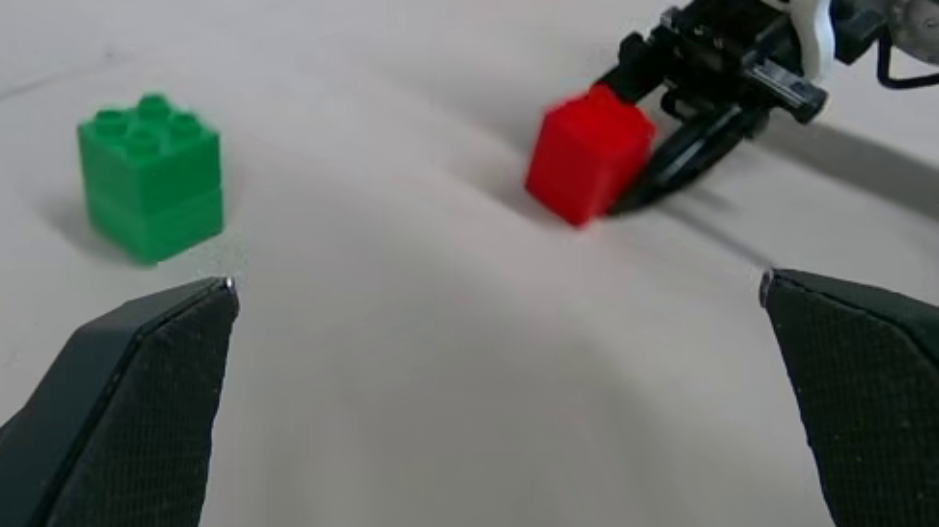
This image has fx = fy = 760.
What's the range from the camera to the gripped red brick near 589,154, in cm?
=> 27.3 cm
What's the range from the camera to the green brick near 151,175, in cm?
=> 22.3 cm
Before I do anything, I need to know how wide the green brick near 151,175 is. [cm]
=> 4.3 cm
